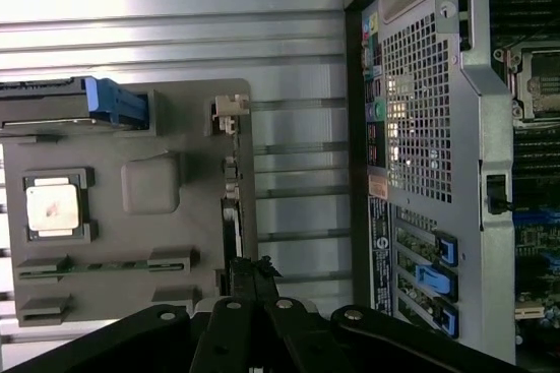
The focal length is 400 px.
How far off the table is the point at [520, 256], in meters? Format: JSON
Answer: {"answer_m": 0.017}
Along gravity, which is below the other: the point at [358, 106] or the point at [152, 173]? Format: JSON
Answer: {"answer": "point at [358, 106]"}
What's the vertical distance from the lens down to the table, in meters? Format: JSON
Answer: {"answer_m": 0.360}
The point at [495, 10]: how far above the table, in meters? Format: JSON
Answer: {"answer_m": 0.020}
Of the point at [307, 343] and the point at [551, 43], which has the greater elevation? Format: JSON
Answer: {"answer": "point at [307, 343]"}
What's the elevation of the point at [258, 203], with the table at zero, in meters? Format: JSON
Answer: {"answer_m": 0.000}
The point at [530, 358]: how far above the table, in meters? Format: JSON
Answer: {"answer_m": 0.031}
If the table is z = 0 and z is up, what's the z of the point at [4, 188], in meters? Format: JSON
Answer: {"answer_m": 0.000}
